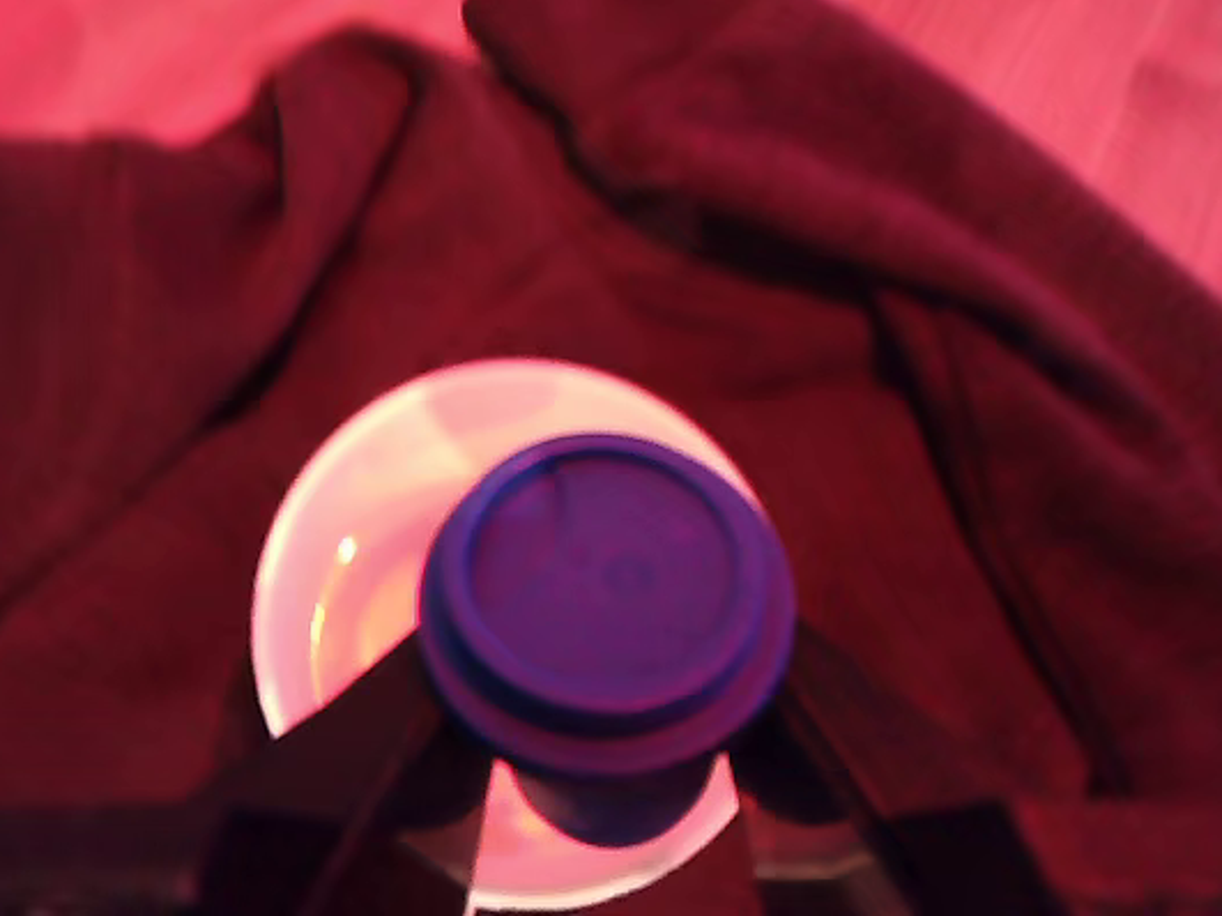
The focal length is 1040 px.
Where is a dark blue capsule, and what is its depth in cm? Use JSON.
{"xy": [606, 597], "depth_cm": 8.9}
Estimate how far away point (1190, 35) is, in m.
0.367
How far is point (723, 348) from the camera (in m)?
0.270
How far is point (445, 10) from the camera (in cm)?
32.8
